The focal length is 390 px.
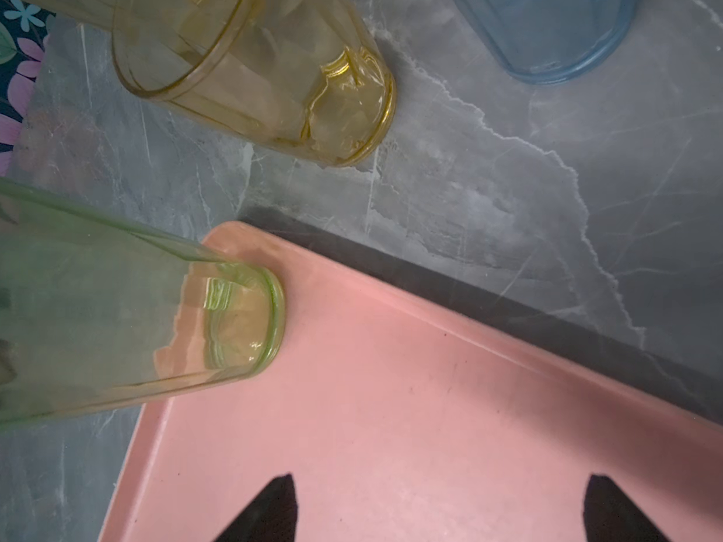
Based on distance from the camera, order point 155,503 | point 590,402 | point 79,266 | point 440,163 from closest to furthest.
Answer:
point 590,402 < point 79,266 < point 440,163 < point 155,503

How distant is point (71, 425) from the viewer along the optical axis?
13.43 inches

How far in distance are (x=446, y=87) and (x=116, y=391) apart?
0.598ft

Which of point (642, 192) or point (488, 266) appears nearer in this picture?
point (642, 192)

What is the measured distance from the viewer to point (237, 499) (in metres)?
0.223

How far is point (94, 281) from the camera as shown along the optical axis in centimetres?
15.5

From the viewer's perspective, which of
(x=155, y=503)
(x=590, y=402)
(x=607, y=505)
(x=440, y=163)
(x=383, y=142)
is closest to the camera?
(x=607, y=505)

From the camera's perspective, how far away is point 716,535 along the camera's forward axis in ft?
0.331

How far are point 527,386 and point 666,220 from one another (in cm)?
7.6

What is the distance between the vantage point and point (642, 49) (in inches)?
5.31

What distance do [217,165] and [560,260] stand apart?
0.755 ft

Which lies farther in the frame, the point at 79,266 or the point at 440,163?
the point at 440,163

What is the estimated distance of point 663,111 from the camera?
128mm

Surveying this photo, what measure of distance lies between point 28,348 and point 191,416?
127 mm

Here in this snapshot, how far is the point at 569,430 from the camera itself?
0.130 metres

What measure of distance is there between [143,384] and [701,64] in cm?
24.1

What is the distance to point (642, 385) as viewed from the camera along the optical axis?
0.396 feet

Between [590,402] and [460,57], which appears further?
[460,57]

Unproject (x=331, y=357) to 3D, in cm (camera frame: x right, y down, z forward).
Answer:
(-1.2, 4.0, 20.0)

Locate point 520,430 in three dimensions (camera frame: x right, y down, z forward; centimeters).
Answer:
(6.1, 5.7, 14.0)

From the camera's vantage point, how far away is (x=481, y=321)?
15.9 cm

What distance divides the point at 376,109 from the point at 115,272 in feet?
0.404

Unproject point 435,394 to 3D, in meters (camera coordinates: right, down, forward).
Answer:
(0.033, 0.049, 0.164)
